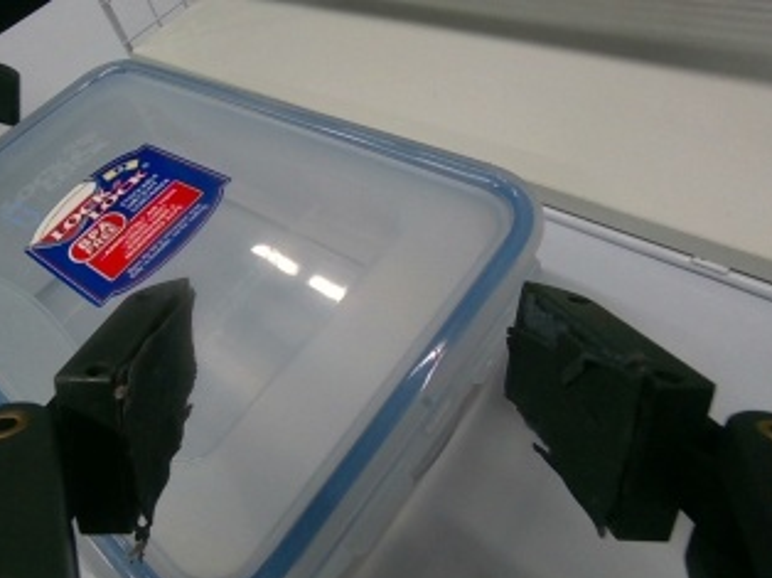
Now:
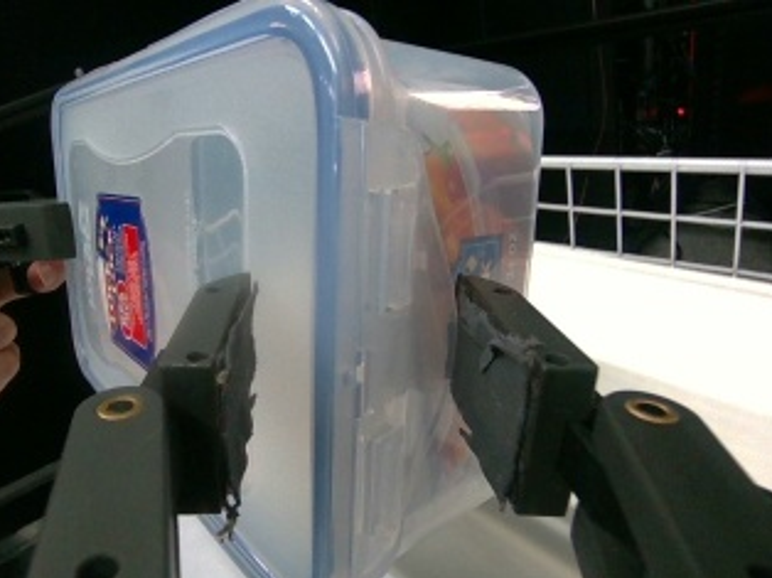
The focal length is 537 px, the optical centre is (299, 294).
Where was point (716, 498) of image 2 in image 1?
on the gripper
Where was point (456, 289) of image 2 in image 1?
moved
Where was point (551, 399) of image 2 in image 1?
on the gripper
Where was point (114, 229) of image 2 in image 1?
moved
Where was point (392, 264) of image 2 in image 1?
moved
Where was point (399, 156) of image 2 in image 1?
moved
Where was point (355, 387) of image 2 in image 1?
moved
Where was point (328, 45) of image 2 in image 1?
moved
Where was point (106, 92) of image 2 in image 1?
moved
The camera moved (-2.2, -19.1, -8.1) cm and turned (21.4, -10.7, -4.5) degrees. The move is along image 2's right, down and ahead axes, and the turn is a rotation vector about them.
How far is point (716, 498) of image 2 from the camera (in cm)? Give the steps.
Same point in image 1: it moves with the camera, so can't triangulate
Estimated depth ≈ 5.3 cm
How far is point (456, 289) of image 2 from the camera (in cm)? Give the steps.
Same point in image 1: it moved, so can't triangulate
Estimated depth ≈ 10.2 cm
